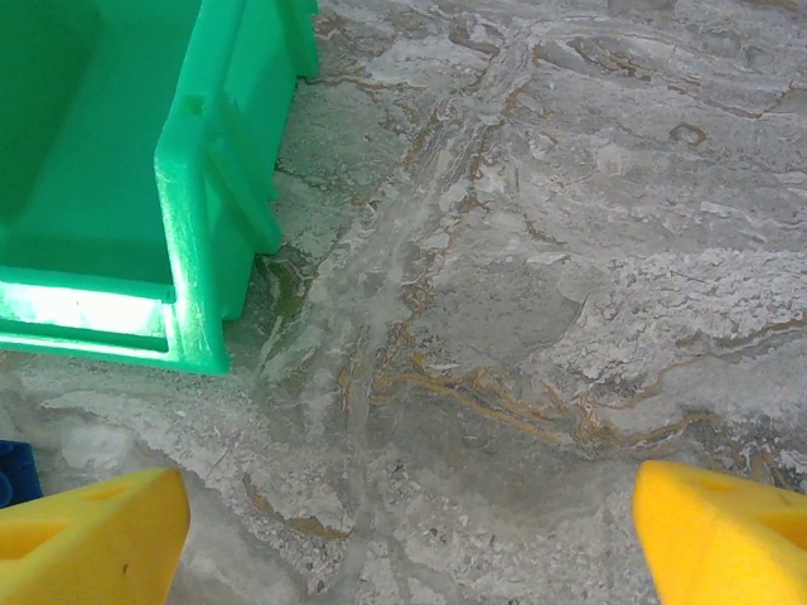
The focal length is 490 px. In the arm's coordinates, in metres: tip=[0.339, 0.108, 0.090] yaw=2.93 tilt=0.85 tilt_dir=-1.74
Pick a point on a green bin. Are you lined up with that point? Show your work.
Green bin: pixel (144, 107)
Where the gripper would land if lowered vertically: (420, 500)
Error right in the picture: about -0.118 m
Error up in the picture: about 0.164 m
Picture right, in the arm's axes = (cos(yaw), sin(yaw)) = (cos(2.93), sin(2.93)) = (-0.978, 0.210)
Picture up, in the arm's axes = (-sin(yaw), cos(yaw)) = (-0.210, -0.978)
Move = error right * picture right + error up * picture up = -0.118 * (-0.978, 0.210) + 0.164 * (-0.210, -0.978) = (0.081, -0.185) m
Goal = tip + move = (0.339, 0.108) + (0.081, -0.185) = (0.420, -0.077) m
Distance to move = sqrt(0.081^2 + (-0.185)^2) = 0.202 m
Lined up (within 0.02 m)? 0.202 >= 0.02, so no
